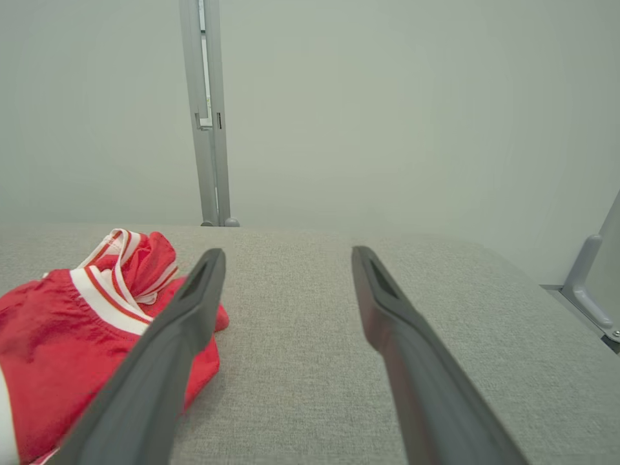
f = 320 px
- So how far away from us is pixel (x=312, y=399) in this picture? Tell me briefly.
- Depth: 9.2 in.
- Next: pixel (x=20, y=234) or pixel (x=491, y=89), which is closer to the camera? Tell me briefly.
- Pixel (x=20, y=234) is in front.
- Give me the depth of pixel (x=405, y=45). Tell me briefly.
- Pixel (x=405, y=45) sits about 26.2 in away.
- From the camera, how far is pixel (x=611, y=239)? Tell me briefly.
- Looks like 33.8 in.
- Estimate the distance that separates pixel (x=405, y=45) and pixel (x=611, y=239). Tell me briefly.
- Straight line: 28.6 in.
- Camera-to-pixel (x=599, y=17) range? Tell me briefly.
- It's about 25.8 in away.
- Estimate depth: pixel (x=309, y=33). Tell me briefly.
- That's 25.4 in.
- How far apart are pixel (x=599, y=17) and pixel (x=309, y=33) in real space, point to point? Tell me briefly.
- About 23.0 in apart.
